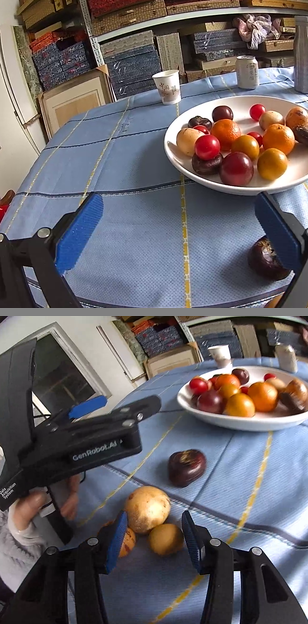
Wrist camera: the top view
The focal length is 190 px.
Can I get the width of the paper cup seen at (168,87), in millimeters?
I'd put it at 63 mm.
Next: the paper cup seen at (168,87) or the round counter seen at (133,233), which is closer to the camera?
The round counter is nearer the lens.
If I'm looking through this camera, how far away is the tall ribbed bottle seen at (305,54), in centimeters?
I'd say 35.6 cm.
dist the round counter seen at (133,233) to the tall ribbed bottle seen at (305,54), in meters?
I get 0.528 m.
